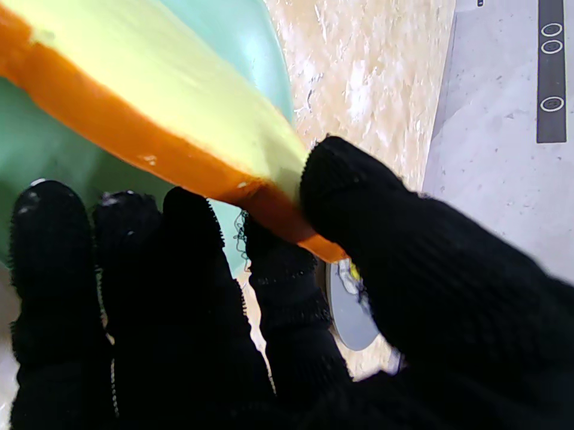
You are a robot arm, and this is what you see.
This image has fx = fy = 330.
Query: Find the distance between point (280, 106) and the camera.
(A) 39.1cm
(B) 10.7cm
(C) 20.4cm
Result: (C)
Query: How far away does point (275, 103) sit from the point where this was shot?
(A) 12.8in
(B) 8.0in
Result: (B)
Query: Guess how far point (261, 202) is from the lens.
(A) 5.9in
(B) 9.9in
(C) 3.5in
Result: (C)
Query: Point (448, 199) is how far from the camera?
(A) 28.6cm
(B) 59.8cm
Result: (B)
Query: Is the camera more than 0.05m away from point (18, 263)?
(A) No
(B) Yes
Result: (B)
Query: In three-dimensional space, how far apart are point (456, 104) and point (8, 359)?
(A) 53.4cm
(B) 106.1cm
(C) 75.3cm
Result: (C)
